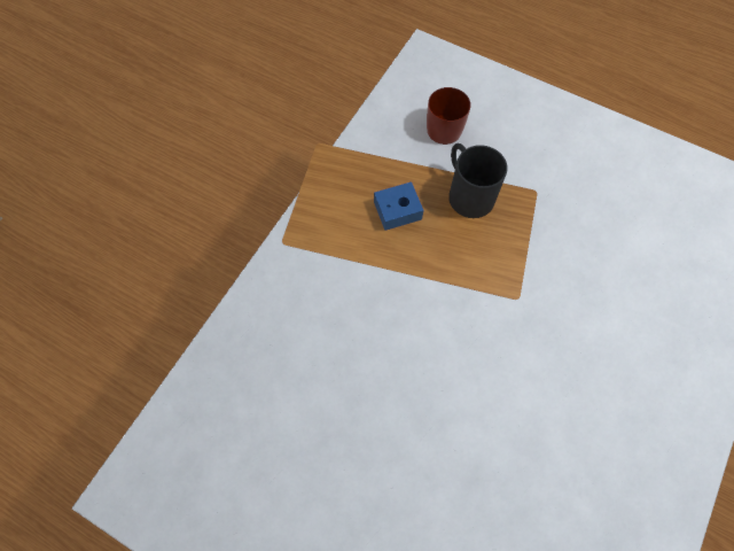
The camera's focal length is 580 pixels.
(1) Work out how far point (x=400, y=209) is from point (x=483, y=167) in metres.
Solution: 0.169 m
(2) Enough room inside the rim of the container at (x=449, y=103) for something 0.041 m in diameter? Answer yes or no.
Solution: yes
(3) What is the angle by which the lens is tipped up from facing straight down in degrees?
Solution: 24 degrees
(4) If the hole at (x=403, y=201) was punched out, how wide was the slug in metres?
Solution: 0.020 m
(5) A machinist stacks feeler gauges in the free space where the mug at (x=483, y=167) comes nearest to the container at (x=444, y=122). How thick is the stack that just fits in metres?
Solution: 0.045 m
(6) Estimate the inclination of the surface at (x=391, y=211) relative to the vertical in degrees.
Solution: 89 degrees
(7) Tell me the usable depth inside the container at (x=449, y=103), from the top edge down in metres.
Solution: 0.072 m
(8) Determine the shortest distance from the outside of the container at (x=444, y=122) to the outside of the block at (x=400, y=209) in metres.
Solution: 0.118 m
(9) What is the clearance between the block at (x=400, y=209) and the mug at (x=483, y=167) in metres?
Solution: 0.060 m
